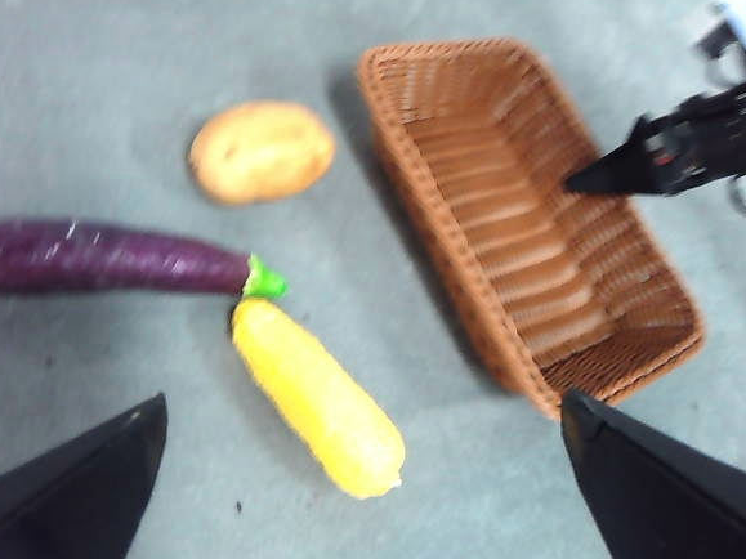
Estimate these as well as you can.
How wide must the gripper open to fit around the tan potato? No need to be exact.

Just about 0.06 m.

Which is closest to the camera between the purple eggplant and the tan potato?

I'd say the purple eggplant.

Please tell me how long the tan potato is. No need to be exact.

It measures roughly 0.10 m.

